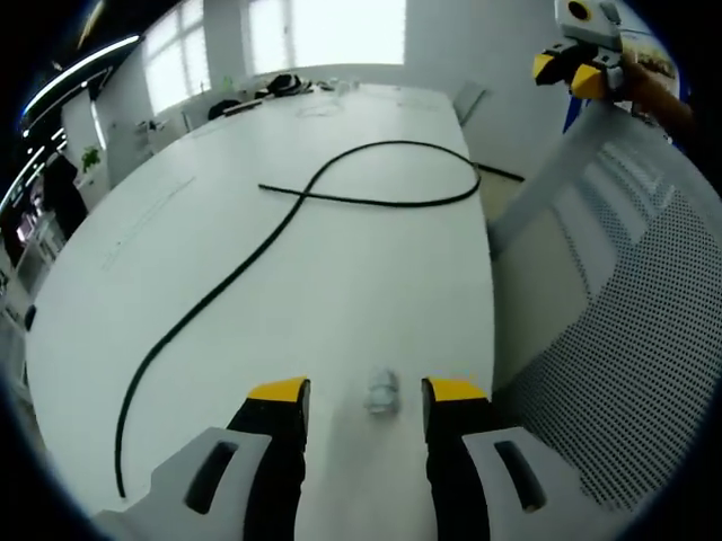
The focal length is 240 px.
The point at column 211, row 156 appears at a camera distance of 0.475 m.
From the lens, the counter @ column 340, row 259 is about 0.244 m away.
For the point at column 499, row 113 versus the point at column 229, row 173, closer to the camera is the point at column 229, row 173.
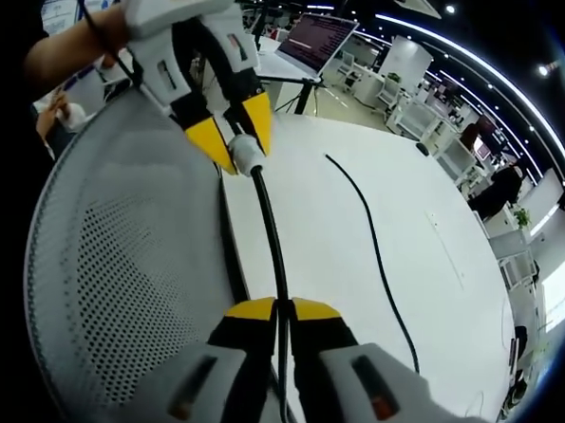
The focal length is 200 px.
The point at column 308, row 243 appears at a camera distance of 0.345 m.
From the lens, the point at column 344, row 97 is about 3.714 m away.
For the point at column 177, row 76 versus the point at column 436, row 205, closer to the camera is the point at column 177, row 76.
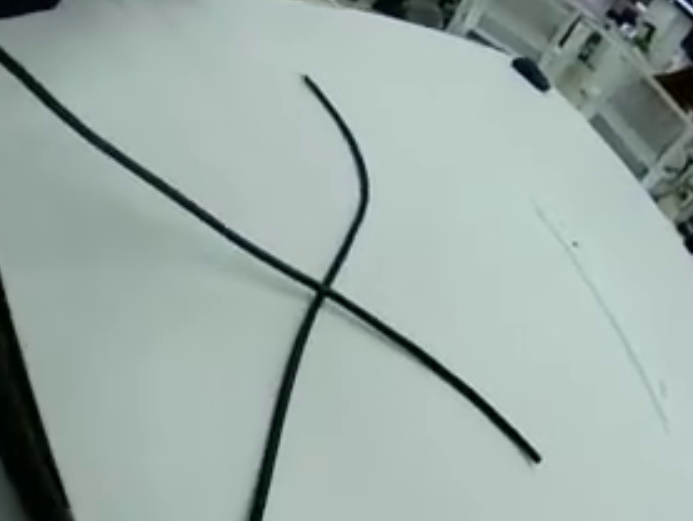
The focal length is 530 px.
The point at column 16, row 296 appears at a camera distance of 0.253 m.
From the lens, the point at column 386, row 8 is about 3.821 m away.
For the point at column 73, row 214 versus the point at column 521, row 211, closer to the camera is the point at column 73, row 214.
